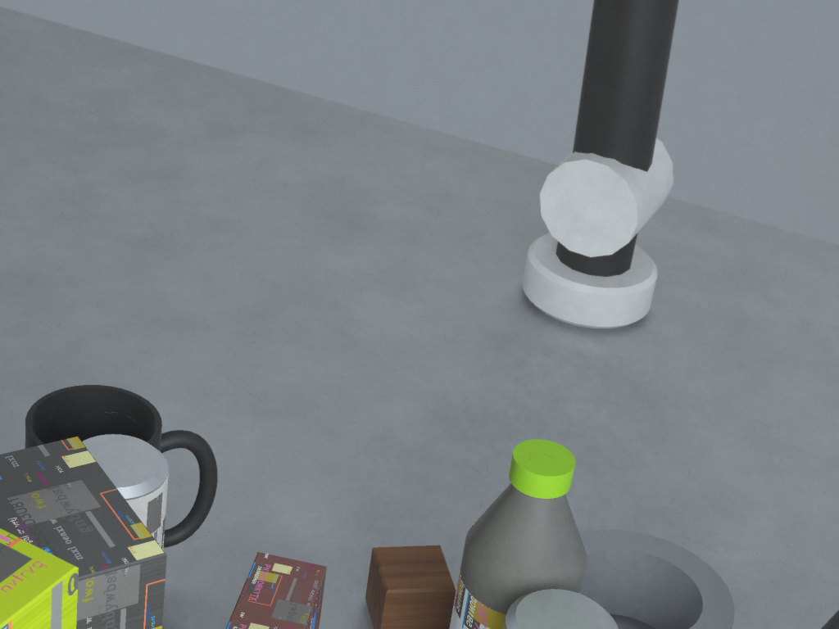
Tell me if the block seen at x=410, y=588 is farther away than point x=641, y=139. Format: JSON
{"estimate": false}
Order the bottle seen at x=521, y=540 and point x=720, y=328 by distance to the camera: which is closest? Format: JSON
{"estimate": "bottle seen at x=521, y=540"}
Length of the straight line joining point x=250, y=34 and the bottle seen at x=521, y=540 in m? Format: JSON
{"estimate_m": 3.04}
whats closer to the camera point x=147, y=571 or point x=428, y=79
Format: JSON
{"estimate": "point x=147, y=571"}
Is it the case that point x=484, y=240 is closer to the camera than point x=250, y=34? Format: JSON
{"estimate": true}
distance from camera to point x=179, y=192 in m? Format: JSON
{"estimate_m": 1.42}
